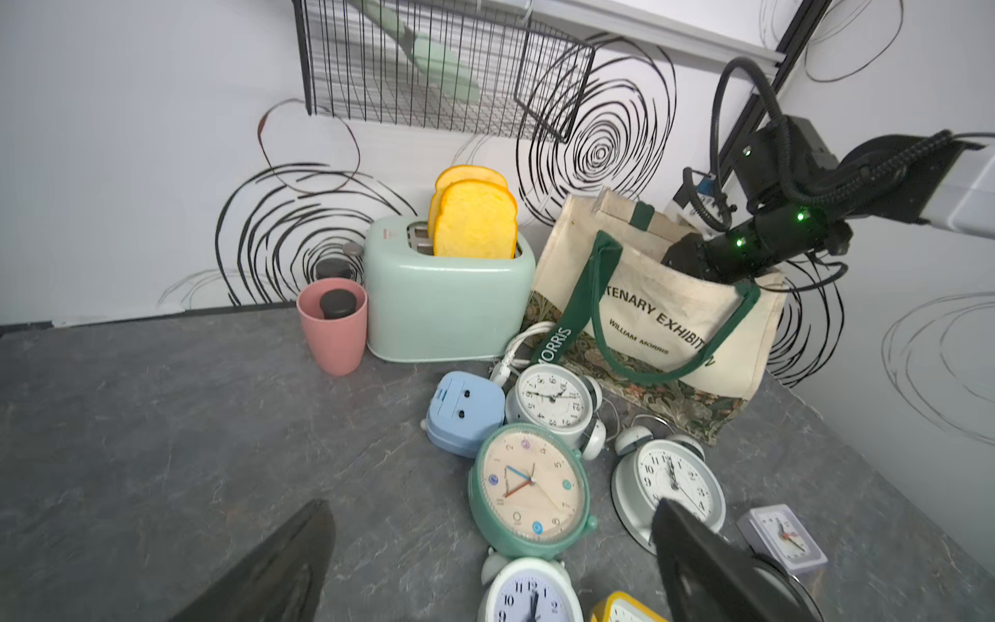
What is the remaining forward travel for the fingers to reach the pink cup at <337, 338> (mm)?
295 millimetres in the pointing direction.
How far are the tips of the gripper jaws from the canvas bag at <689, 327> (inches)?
It's 14.7 inches.
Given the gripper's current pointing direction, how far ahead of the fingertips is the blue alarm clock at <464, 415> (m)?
The blue alarm clock at <464, 415> is 0.257 metres ahead.
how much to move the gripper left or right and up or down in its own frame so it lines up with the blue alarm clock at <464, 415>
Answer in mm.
The in-plane displacement from the gripper axis to the blue alarm clock at <464, 415> amounts to 35 millimetres to the left and 200 millimetres down.
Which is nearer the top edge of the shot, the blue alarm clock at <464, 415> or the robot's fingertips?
The blue alarm clock at <464, 415> is nearer the top of the shot than the robot's fingertips.
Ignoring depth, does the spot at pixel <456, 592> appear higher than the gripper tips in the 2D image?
No.
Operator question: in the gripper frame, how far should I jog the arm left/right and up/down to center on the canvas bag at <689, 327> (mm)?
To line the gripper up with the canvas bag at <689, 327> in its own frame, it should move 222 millimetres to the right and 102 millimetres down.
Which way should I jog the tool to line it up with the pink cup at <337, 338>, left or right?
That's left.
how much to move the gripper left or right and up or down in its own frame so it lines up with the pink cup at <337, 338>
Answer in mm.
To line the gripper up with the pink cup at <337, 338> in its own frame, it should move 187 millimetres to the left and 122 millimetres down.
